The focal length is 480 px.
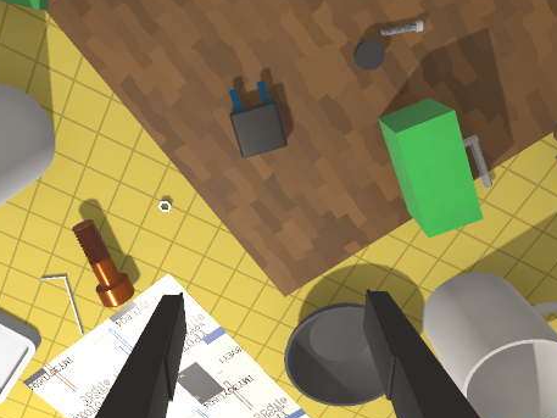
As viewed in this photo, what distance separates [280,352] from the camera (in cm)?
47.4

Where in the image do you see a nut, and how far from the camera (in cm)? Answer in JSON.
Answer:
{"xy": [162, 209], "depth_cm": 40.8}

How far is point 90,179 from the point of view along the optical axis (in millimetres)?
400

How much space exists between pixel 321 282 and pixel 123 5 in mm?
285

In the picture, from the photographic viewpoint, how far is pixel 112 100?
37.6 centimetres

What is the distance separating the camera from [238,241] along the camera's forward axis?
0.427 m

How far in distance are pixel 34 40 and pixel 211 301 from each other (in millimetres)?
268

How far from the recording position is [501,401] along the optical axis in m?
0.416

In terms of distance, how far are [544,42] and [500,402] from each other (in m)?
0.290

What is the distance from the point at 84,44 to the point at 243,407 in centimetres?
38.1

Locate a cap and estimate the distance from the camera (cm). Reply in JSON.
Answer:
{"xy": [368, 54], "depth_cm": 36.0}

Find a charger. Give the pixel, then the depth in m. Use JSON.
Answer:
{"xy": [257, 124], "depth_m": 0.372}

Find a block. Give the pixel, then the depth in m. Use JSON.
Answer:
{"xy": [432, 166], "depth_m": 0.351}

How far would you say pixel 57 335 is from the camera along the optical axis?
0.458 m

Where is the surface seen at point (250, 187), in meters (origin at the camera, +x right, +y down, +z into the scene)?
(-0.025, -0.019, 0.407)

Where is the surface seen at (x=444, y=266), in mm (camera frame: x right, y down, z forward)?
(149, 52, 444)

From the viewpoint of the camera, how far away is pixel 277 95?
14.95 inches

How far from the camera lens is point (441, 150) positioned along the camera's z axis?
34.6 cm

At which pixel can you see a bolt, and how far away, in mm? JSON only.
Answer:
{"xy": [404, 28], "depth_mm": 361}
